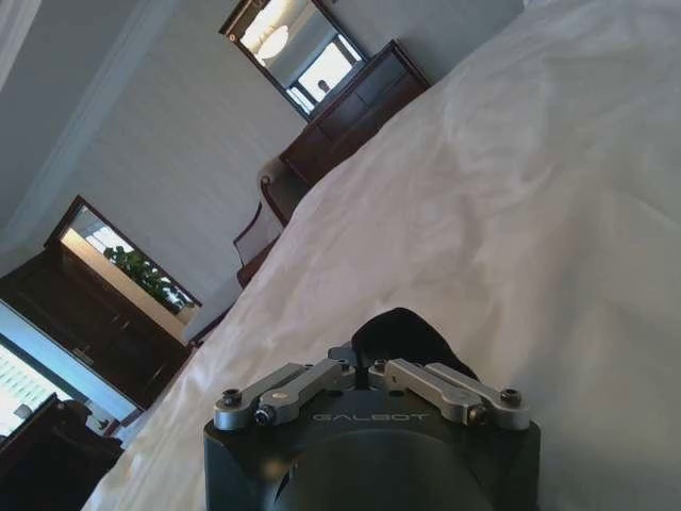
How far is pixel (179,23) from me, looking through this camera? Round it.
Approx. 334 centimetres.
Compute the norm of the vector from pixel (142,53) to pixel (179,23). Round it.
Approx. 43 centimetres.
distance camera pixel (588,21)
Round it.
Approx. 51 centimetres.
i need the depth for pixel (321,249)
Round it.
Approx. 67 centimetres.
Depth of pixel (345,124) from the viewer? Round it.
Approx. 300 centimetres.
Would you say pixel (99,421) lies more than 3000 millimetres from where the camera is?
Yep.
